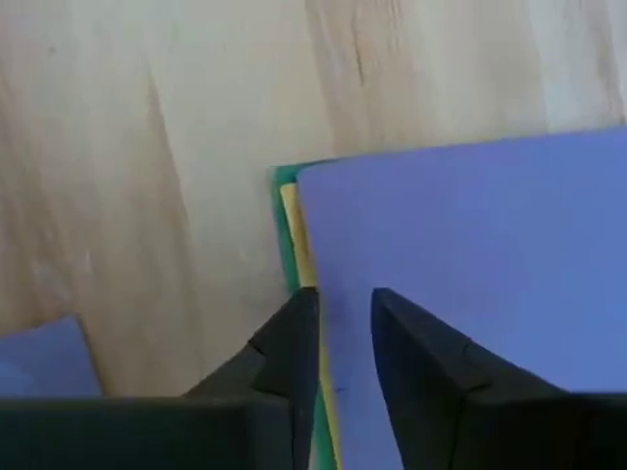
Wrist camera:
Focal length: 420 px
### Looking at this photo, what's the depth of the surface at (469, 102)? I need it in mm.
143

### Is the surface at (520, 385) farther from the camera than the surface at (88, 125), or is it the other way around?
surface at (88, 125)

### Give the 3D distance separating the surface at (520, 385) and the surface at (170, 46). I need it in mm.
106

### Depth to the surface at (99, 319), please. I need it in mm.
100

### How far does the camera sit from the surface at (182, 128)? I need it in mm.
108

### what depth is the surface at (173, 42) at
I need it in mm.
107

